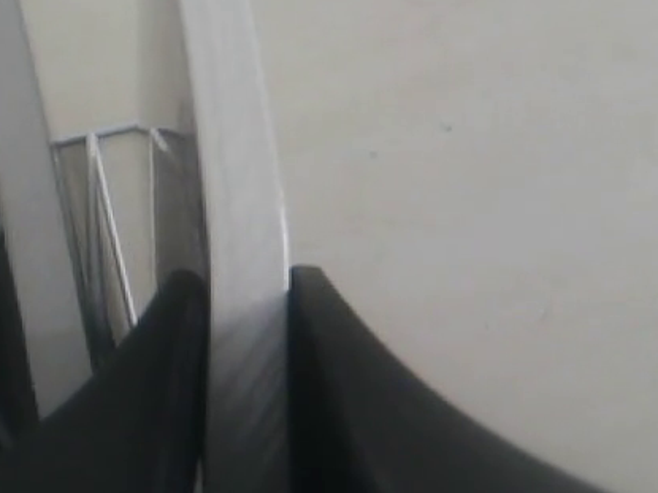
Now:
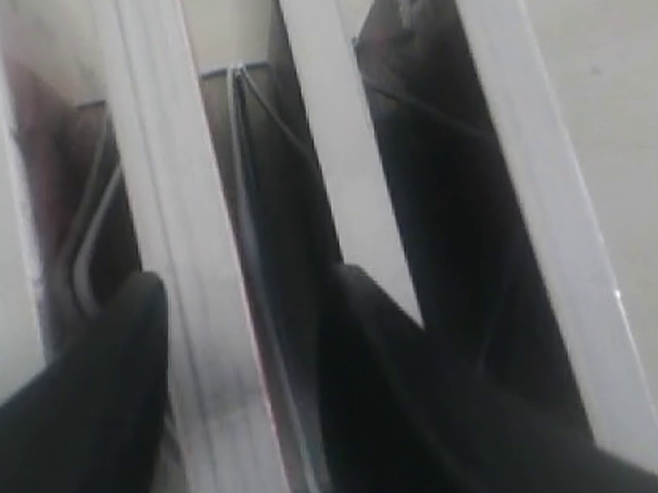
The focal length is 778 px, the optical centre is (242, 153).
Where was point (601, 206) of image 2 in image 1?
[379, 281]
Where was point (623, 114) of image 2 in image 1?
[398, 195]
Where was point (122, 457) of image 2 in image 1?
on the gripper
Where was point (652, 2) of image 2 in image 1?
[422, 93]
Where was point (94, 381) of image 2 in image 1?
on the gripper
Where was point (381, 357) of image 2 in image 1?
on the gripper
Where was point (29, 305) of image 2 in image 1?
out of view
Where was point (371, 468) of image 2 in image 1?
on the gripper
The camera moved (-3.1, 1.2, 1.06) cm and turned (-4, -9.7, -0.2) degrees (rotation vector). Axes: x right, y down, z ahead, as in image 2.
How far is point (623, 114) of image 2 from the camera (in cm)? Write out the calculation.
Same point in image 1: (398, 195)
Lens distortion: small
With the camera's turn undone = (398, 195) rotated by (4, 9.7, 0.2) degrees = (541, 142)
Parallax in x = 541 - 623 = -82 px
Pixels from centre = 541 - 242 = 299 px
Depth = (focal length * move right - pixels from centre * move ahead) / parallax = (778 * (-3.1) - 299 * 1.06) / (-82) = (-2411.8 - 316.94) / (-82) = -2728.74 / (-82) = 33.3 cm
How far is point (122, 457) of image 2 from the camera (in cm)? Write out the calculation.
Same point in image 1: it moves with the camera, so can't triangulate
Depth ~ 7.8 cm
